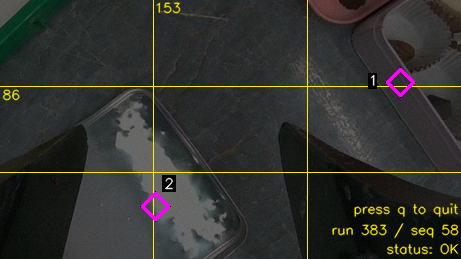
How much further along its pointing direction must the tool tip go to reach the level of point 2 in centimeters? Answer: 5.3 cm
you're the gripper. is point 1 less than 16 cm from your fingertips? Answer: no
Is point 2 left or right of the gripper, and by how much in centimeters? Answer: 2.9 cm to the left
